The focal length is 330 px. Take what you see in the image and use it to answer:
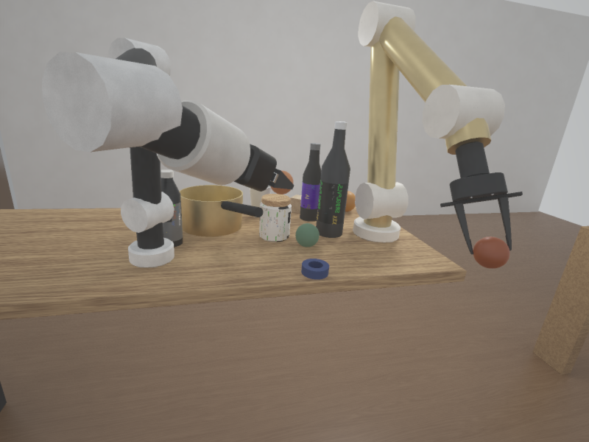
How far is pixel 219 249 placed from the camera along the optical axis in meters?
0.779

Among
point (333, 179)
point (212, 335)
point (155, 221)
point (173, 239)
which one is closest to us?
point (155, 221)

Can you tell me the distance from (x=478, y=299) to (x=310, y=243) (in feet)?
7.139

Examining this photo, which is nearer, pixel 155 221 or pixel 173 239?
pixel 155 221

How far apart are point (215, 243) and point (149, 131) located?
56.1cm

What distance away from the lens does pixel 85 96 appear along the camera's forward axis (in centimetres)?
23.0

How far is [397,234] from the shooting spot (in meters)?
0.892

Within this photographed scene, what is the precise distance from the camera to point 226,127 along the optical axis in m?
0.348

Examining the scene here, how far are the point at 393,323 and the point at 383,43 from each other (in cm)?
173.5

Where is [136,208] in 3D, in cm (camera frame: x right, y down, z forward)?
(-30.5, -2.3, 63.3)

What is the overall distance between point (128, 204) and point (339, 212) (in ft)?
1.647

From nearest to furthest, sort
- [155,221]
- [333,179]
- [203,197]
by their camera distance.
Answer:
[155,221] < [333,179] < [203,197]

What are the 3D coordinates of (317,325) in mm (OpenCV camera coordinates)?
(143, 646, 2017)

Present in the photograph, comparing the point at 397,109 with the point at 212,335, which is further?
the point at 212,335

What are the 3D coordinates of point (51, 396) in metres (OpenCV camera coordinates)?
(-1.063, 0.769, 1.436)

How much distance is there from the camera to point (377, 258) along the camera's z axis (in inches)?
30.99

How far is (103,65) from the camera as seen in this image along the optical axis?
0.745 ft

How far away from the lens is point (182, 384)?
5.054 feet

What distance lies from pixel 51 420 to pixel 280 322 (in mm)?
1153

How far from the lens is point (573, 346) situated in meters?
1.701

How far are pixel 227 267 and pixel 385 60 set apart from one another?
63.5 centimetres

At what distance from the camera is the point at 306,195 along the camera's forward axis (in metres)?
0.983

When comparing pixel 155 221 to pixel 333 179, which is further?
pixel 333 179
